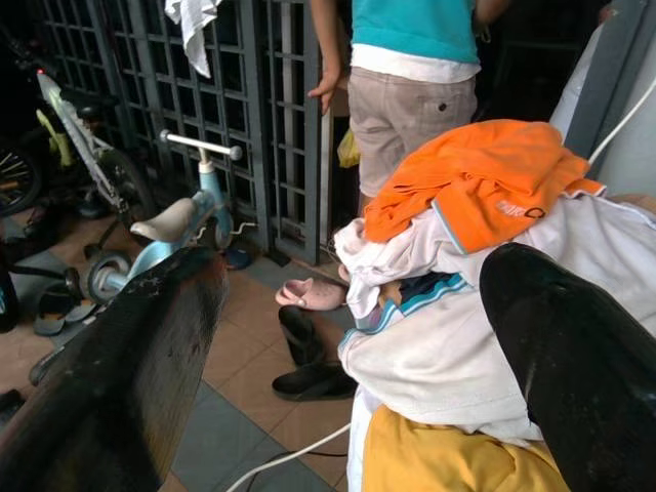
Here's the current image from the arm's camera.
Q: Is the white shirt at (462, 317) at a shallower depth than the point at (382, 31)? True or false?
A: true
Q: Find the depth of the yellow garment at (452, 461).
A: approx. 284 mm
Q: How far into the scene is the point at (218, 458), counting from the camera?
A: approx. 936 mm
